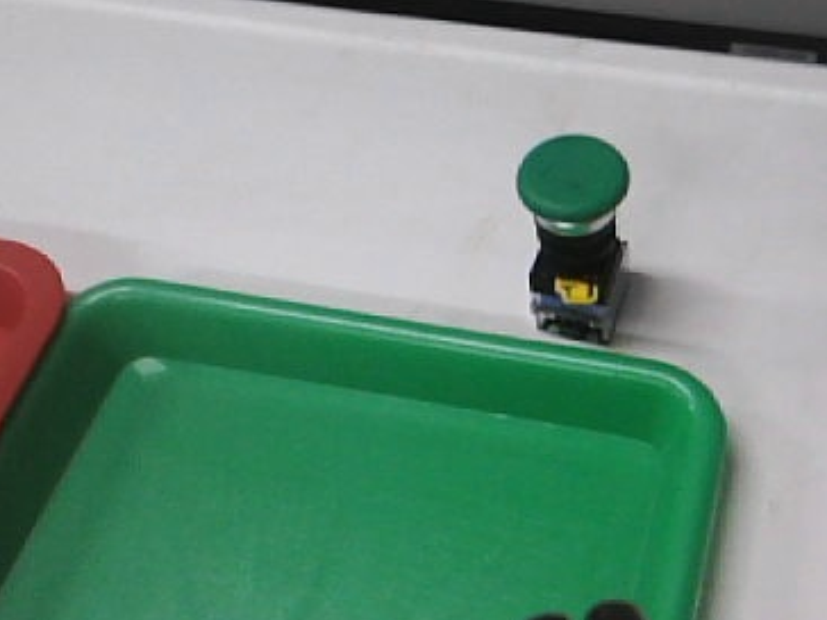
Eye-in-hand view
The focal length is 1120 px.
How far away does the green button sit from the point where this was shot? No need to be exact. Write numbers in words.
Thirty-seven centimetres.

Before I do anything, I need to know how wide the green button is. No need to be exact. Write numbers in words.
Four centimetres.

